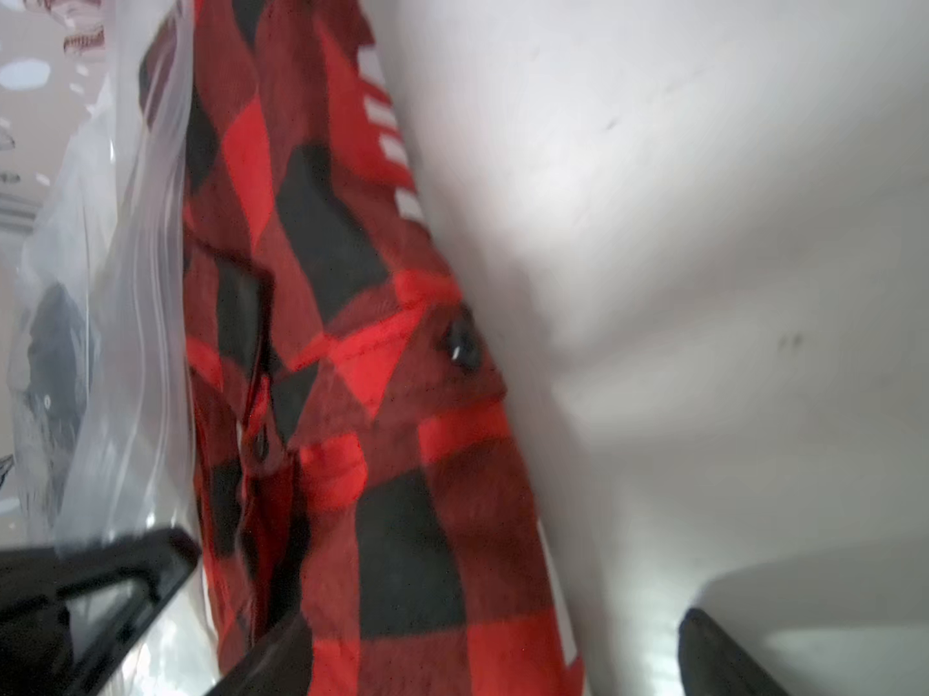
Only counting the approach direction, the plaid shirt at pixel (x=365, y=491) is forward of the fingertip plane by 0.03 m.
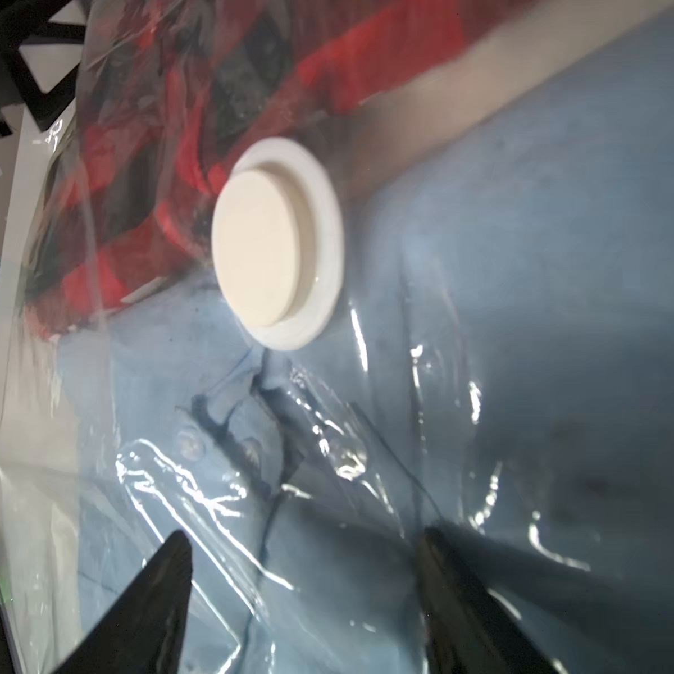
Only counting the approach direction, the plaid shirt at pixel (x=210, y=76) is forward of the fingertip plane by 0.11 m.
